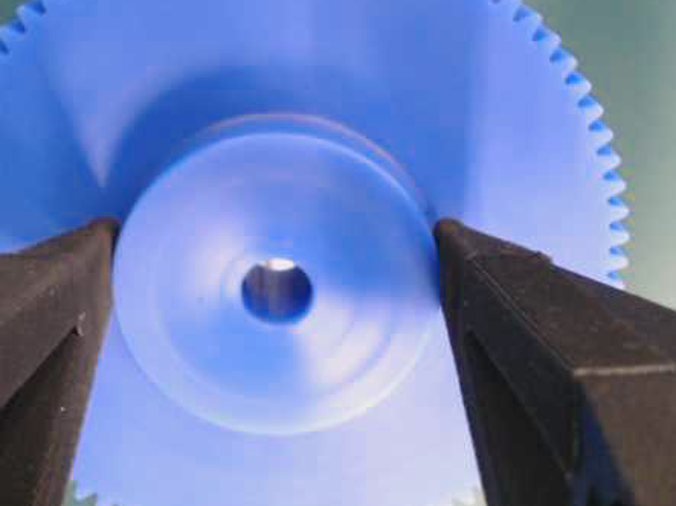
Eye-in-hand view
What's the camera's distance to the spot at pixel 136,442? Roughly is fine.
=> 17 cm
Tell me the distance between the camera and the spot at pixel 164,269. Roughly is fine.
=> 15 cm
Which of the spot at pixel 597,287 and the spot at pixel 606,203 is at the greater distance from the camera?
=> the spot at pixel 606,203
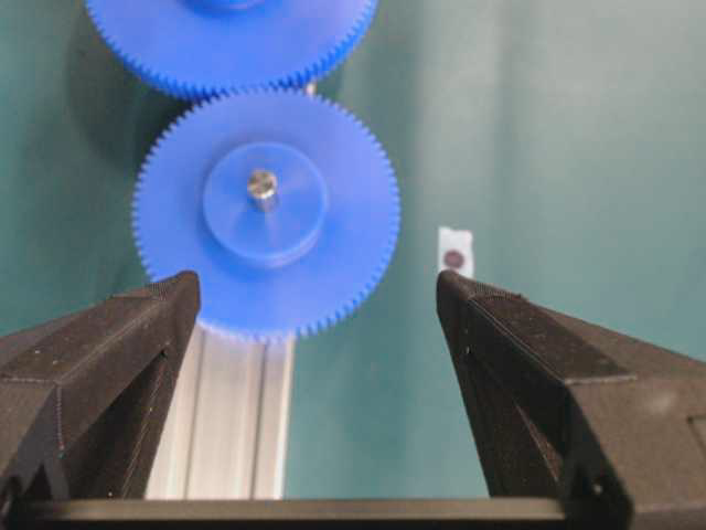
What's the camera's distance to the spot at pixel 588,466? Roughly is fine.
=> 9 cm
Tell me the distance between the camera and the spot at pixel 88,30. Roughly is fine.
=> 41 cm
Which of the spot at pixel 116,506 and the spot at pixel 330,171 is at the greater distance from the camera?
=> the spot at pixel 330,171
